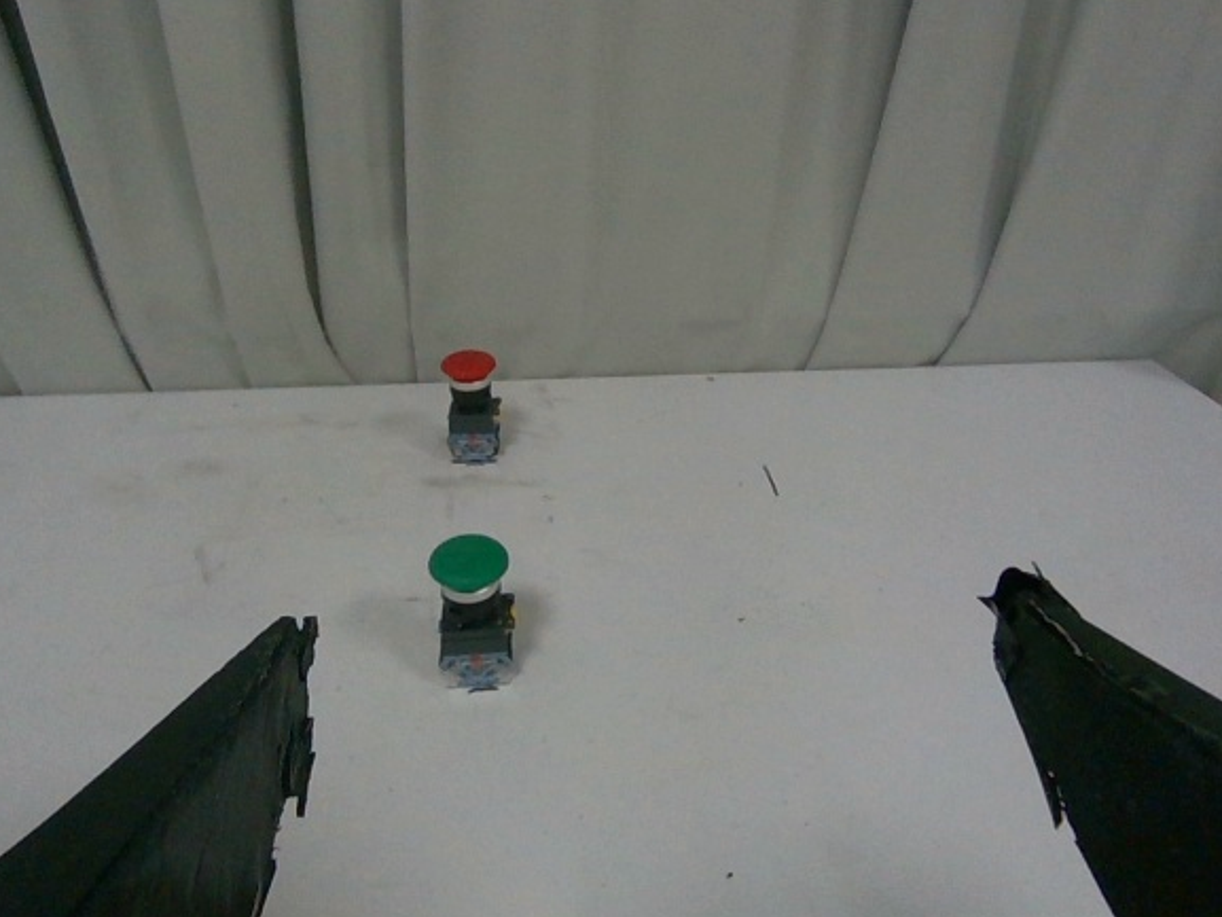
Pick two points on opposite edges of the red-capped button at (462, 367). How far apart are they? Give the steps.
Actual span ≈ 3.6 cm
Opposite edges: (441, 367), (494, 367)
Span in the image = 494 - 441 = 53 px
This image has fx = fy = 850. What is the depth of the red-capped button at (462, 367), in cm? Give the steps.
Distance = focal length * actual span / span in the image = 850 * 3.6 / 53 = 57.7 cm
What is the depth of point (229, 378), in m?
0.709
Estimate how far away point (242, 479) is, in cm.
60.1
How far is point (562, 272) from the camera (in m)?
0.654
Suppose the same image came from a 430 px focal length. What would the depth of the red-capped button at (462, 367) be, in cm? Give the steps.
Distance = focal length * actual span / span in the image = 430 * 3.6 / 53 = 29.2 cm
